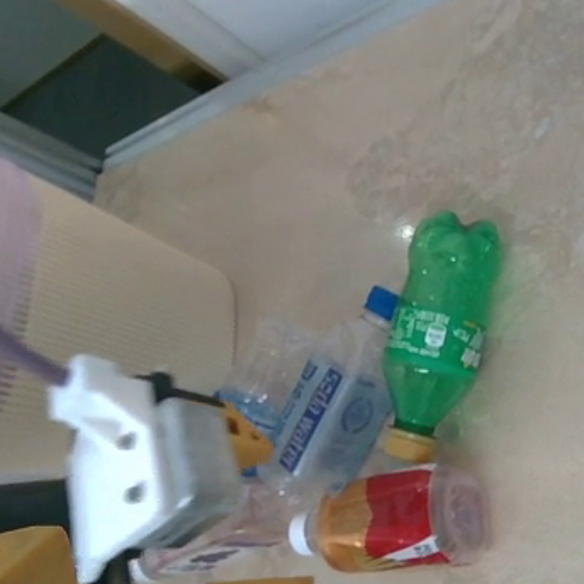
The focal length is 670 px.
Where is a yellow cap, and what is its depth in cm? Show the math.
Location: (406, 447)
Edges: (387, 441), (431, 452)
Span in pixels = √((431 - 387)² + (452 - 441)²) = 45 px
Real span ≈ 2.9 cm
Distance from the camera = focal length · real span / span in pixels = 670 · 2.9 / 45 = 43.2 cm
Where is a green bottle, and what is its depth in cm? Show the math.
Location: (440, 320)
Edges: (407, 460), (463, 226)
Span in pixels = √((463 - 407)² + (460 - 226)²) = 241 px
Real span ≈ 15.2 cm
Distance from the camera = focal length · real span / span in pixels = 670 · 15.2 / 241 = 42.3 cm
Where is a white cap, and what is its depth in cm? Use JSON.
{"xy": [297, 528], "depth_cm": 45.5}
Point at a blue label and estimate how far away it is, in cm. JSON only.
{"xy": [316, 406], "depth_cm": 45.5}
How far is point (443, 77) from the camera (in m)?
0.540
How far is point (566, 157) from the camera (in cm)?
44.8
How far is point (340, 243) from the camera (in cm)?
56.6
